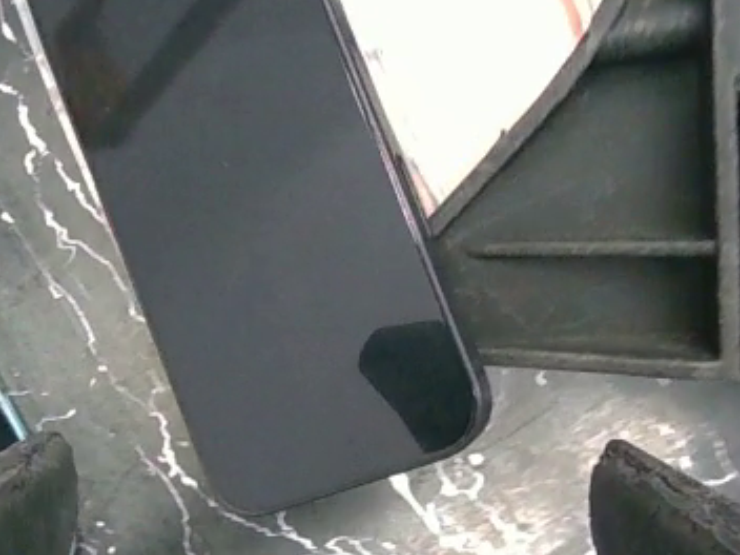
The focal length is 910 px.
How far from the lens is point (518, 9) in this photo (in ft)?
1.060

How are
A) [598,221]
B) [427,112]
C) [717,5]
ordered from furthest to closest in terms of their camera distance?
[427,112] → [598,221] → [717,5]

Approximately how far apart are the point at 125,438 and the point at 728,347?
0.199 metres

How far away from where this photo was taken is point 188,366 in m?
0.195

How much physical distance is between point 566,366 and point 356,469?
0.152ft

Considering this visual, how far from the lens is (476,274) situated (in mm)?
185

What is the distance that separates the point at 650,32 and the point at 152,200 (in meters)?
0.106

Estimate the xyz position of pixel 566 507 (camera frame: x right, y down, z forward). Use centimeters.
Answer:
(6.6, 7.8, 30.3)

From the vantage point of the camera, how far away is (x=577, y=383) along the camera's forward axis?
1.017 feet

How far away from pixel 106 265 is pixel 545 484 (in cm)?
16.4

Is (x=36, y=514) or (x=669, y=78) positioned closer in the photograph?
(x=36, y=514)

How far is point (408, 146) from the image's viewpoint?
0.312 metres

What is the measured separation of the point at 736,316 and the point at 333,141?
3.28 inches

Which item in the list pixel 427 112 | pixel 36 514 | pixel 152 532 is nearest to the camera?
pixel 36 514

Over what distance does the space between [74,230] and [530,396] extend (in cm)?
16.2

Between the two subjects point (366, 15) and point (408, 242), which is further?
point (366, 15)

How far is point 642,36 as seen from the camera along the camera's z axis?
16.0 cm

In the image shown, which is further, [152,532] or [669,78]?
[152,532]

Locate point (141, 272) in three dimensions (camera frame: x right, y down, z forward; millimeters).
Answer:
(-50, -1, 200)

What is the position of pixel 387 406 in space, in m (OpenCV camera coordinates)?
(0.004, 0.026, 0.180)

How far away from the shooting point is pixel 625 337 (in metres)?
0.176

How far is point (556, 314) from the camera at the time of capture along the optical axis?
7.13 inches

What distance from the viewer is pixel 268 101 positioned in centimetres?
19.0
